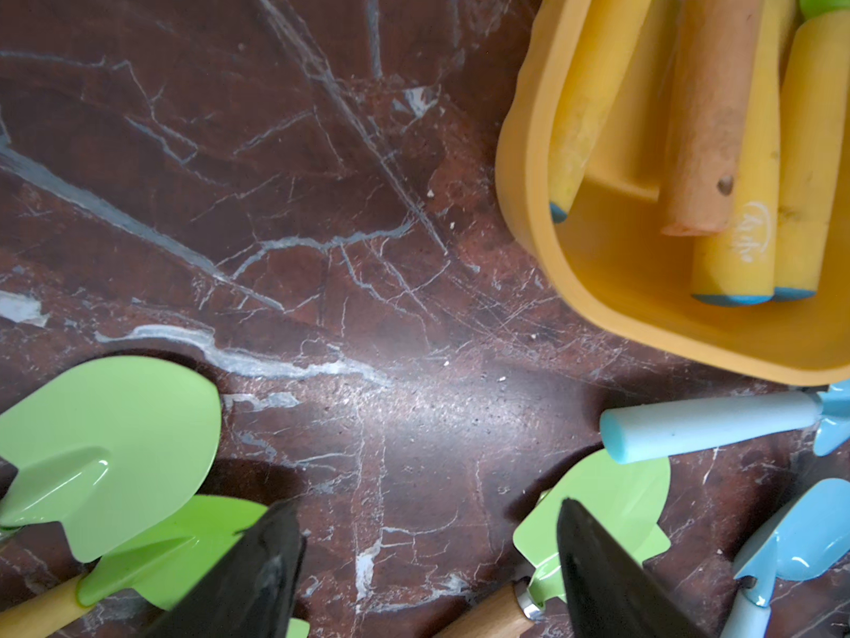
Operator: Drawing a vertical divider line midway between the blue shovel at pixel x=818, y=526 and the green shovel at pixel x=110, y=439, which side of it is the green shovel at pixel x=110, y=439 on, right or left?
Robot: Left.
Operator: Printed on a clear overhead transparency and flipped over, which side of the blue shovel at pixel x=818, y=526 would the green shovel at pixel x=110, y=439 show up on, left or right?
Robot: Right.
